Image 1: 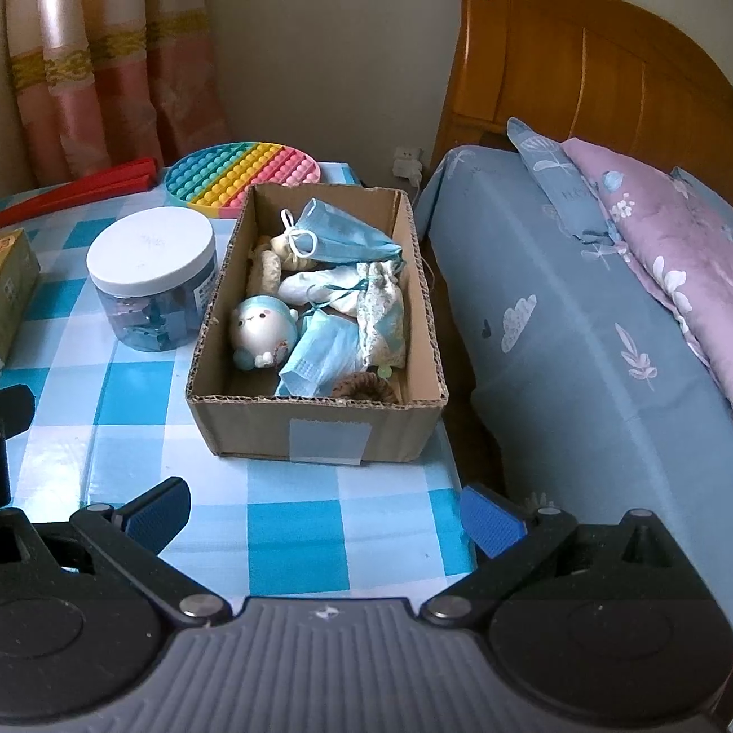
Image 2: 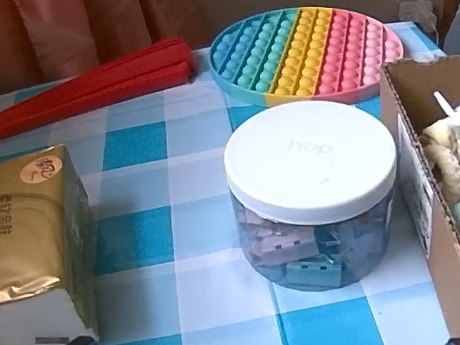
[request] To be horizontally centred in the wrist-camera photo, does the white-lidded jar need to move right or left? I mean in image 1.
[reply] Right
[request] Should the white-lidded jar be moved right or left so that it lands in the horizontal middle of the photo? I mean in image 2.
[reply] Left
